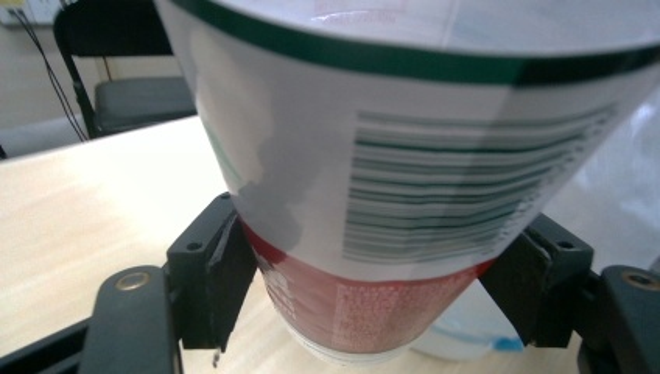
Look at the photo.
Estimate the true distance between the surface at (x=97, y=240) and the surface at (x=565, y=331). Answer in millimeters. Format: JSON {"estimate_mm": 381}
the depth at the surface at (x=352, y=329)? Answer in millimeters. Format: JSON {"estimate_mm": 76}
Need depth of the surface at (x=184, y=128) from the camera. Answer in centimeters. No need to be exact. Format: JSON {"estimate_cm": 53}
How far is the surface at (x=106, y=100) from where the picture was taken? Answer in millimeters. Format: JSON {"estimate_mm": 1117}
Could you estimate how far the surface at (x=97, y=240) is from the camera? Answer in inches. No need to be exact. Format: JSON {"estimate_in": 13}
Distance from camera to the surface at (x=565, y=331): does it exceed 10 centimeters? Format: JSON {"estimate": false}
